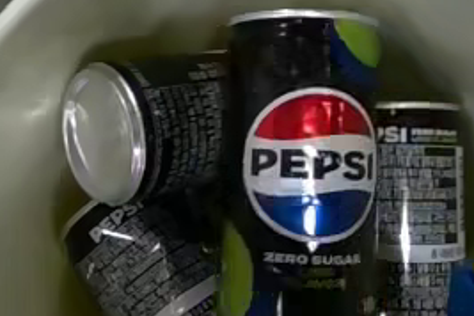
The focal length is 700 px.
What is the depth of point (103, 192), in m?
0.252
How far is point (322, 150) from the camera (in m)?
0.228
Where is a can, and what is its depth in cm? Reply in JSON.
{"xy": [302, 157], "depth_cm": 22.8}
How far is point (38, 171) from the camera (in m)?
0.267
